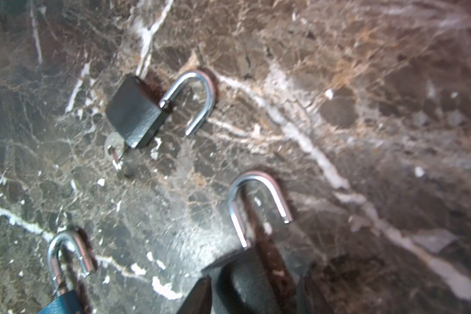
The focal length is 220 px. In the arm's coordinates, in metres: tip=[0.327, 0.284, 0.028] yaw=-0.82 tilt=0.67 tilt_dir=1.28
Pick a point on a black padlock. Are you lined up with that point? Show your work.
Black padlock: pixel (247, 290)
Where the gripper would land if lowered vertically: (250, 288)
Offset right in the image ~ -0.001 m
Offset up in the image ~ -0.001 m
Image right, in the arm's axes = (cos(yaw), sin(yaw)) = (cos(-0.82), sin(-0.82)) = (0.682, -0.731)
Image up, in the arm's axes = (-sin(yaw), cos(yaw)) = (0.731, 0.682)
Move = offset right * image right + offset up * image up = -0.001 * (0.682, -0.731) + (-0.001) * (0.731, 0.682) = (-0.001, 0.000) m
New position = tip + move = (0.327, 0.284) + (-0.001, 0.000) = (0.326, 0.284) m
Length of the move = sqrt((-0.001)**2 + 0.000**2) = 0.001 m
Lined up (within 0.02 m)? 0.001 < 0.02, so yes
